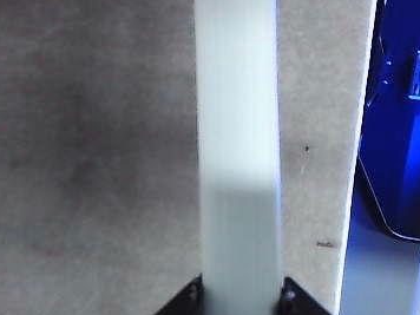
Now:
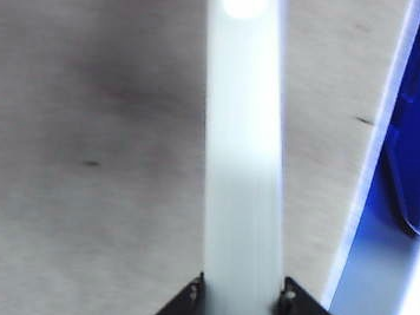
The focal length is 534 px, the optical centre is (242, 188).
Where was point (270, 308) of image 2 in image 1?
moved
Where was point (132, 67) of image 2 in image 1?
[63, 220]
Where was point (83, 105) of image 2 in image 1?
[17, 267]
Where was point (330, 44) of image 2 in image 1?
hidden
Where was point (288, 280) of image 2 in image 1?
on the gripper
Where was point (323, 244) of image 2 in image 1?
out of view
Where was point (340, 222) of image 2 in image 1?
out of view
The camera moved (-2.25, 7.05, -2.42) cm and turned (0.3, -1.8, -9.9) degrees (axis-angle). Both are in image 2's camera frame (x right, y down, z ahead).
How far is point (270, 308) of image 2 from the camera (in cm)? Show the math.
Match in image 1: it moved, so can't triangulate
Estimated depth ≈ 11.6 cm
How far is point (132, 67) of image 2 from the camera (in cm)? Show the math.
Match in image 1: (63, 220)
Lens distortion: small
With the camera's turn undone = (63, 220) rotated by (-0.3, 1.8, 9.9) degrees = (78, 193)
Disparity in y = 193 - 67 = 126 px
Pixels from centre = 193 - 188 = 5 px
Depth = (focal length * move down - pixels from centre * move ahead) / disparity = (534 * 7.05 - 5 * (-2.42)) / 126 = (3764.7 - (-12.1)) / 126 = 3776.8 / 126 = 30.0 cm
